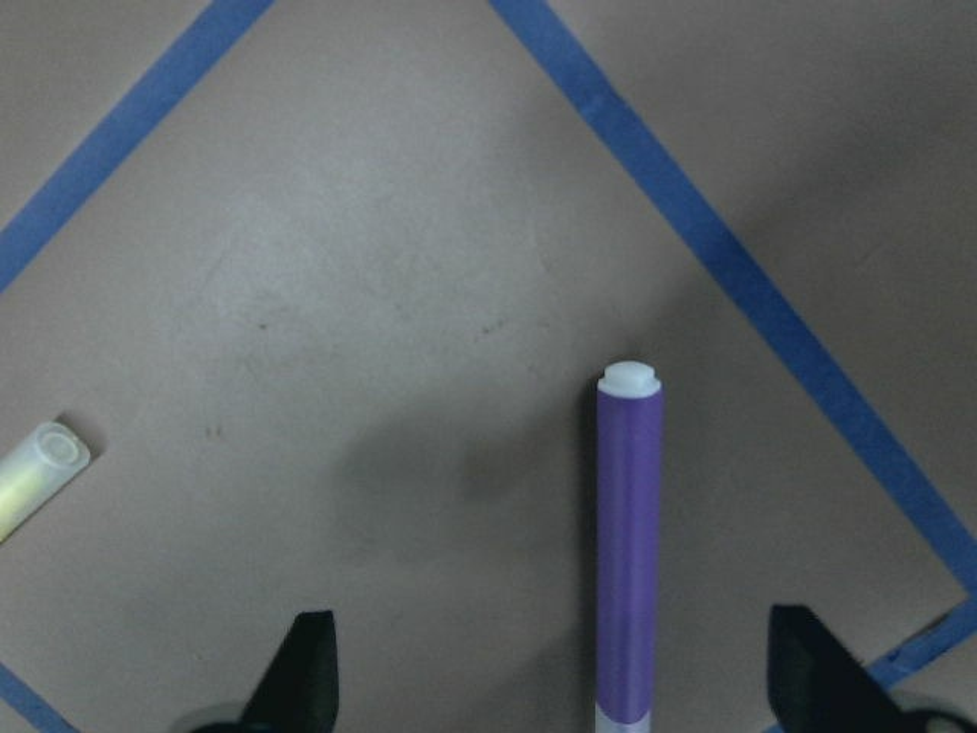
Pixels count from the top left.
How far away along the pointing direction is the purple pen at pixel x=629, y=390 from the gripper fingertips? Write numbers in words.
Two centimetres.
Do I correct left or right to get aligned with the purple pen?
Right.
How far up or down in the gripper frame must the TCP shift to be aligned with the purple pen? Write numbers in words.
Up: five centimetres.
